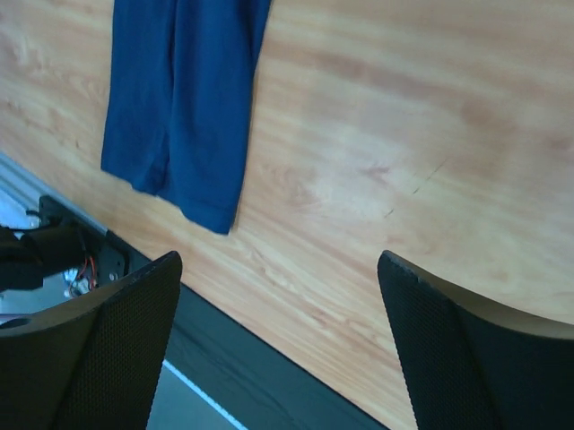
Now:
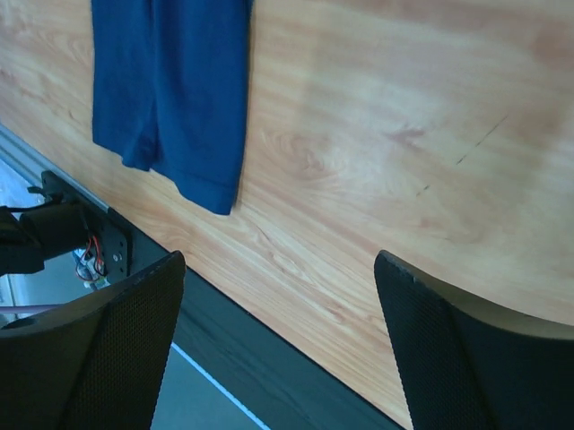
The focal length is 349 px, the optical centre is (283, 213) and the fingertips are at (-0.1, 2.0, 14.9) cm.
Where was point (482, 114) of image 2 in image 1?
[429, 157]
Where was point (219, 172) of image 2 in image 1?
[221, 198]
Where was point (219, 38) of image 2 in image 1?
[227, 91]
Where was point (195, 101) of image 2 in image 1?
[204, 138]
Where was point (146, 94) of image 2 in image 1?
[158, 132]
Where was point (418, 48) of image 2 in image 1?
[383, 108]
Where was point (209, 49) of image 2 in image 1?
[219, 98]
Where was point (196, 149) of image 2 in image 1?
[203, 178]
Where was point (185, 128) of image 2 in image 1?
[194, 161]
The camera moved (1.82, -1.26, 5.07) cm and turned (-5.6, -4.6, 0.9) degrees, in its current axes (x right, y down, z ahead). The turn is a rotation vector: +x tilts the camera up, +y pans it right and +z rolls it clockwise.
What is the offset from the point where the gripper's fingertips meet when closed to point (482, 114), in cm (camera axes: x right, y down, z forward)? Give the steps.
Same point in image 1: (429, 157)
Lens distortion: small, but the parallax is too slight for a reliable depth
Depth ≈ 17.4 cm
Right of the camera ≈ 10.1 cm
Down from the camera ≈ -5.0 cm
Offset = (right, down, depth) − fingertips = (10.1, -5.0, 17.4) − (-0.1, 2.0, 14.9) = (10.2, -7.0, 2.5) cm
Is that point where the fingertips would close? no
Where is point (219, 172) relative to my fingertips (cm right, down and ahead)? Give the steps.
Same point in image 1: (221, 198)
Lens distortion: small
Corrected for the turn = (221, 198) rotated by (5.6, 4.6, -0.9) degrees = (249, 165)
Shift in x = 249 − 219 = 30 px
Pixels from centre = 249 − 283 = -34 px
Depth = (focal length × move right − pixels from centre × move ahead) / shift = (349 × 1.82 − (-34) × 5.07) / 30 = (635.18 − (-172.38)) / 30 = 807.56 / 30 = 26.9 cm
Right of the camera = (x − centre x) × depth / focal length = (219 − 283) × 26.9 / 349 = -4.9 cm
Down from the camera = (y − centre y) × depth / focal length = (172 − 213) × 26.9 / 349 = -3.2 cm
Offset = (right, down, depth) − fingertips = (-4.9, -3.2, 26.9) − (-0.1, 2.0, 14.9) = (-4.8, -5.2, 12.0) cm
Is that point where the fingertips would close? no
